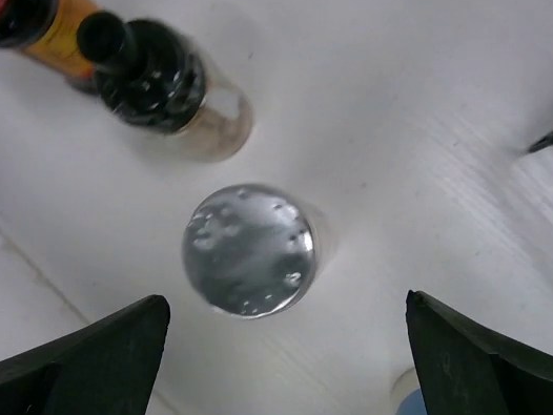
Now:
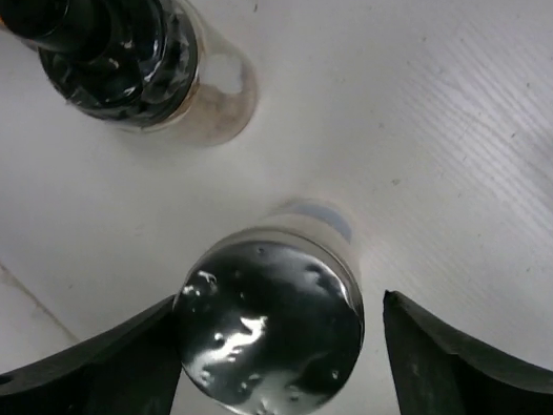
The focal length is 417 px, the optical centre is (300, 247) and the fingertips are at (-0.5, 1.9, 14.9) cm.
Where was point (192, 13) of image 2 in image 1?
[203, 54]
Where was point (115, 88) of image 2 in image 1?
[146, 103]
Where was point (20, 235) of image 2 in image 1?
[55, 241]
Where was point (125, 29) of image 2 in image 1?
[156, 62]
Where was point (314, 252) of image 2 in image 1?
[281, 197]
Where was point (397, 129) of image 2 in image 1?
[363, 143]
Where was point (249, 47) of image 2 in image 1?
[245, 85]
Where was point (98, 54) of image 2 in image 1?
[137, 77]
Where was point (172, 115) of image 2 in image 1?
[187, 125]
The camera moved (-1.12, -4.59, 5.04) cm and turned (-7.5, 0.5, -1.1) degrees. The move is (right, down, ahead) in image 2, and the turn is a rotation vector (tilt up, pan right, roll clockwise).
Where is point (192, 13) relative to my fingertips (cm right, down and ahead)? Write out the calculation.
Same point in image 1: (203, 54)
Lens distortion: small
With the camera's turn undone = (203, 54) rotated by (7.5, -0.5, 1.1) degrees = (196, -20)
Shift in y = -20 - 13 = -33 px
Pixels from centre = -20 - 247 = -267 px
Depth = (focal length · move down - pixels from centre · move ahead) / shift = (417 · (-4.59) - (-267) · 5.04) / (-33) = (-1914.03 - (-1345.68)) / (-33) = -568.35 / (-33) = 17.2 cm
Right of the camera ≈ -4.5 cm
Down from the camera ≈ -9.8 cm
Offset = (right, down, depth) - fingertips = (-4.5, -9.8, 17.2) - (-0.5, 1.9, 14.9) = (-4.0, -11.7, 2.3) cm
If I closed now, would that point be between the fingertips? no
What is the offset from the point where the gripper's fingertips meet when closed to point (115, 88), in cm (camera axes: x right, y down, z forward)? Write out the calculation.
Same point in image 1: (146, 103)
Lens distortion: small
With the camera's turn undone = (146, 103) rotated by (7.5, -0.5, 1.1) degrees = (136, 35)
Shift in y = 35 - 88 = -53 px
Pixels from centre = 35 - 247 = -212 px
Depth = (focal length · move down - pixels from centre · move ahead) / shift = (417 · (-4.59) - (-212) · 5.04) / (-53) = (-1914.03 - (-1068.48)) / (-53) = -845.55 / (-53) = 16.0 cm
Right of the camera = (x - centre x) · depth / focal length = (115 - 300) · 16.0 / 417 = -7.1 cm
Down from the camera = (y - centre y) · depth / focal length = (88 - 247) · 16.0 / 417 = -6.1 cm
Offset = (right, down, depth) - fingertips = (-7.1, -6.1, 16.0) - (-0.5, 1.9, 14.9) = (-6.6, -8.0, 1.1) cm
If I closed now, would that point be between the fingertips? no
